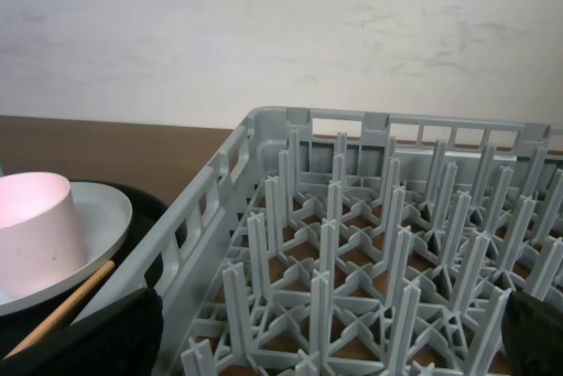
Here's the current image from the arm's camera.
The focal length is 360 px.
From the end effector fingertips to the plate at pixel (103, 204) it is 0.398 m.
The lateral offset of the chopstick from the gripper fingertips is 0.211 m to the left.
The side-to-side move that centers the gripper on the pink cup is 0.232 m to the left.
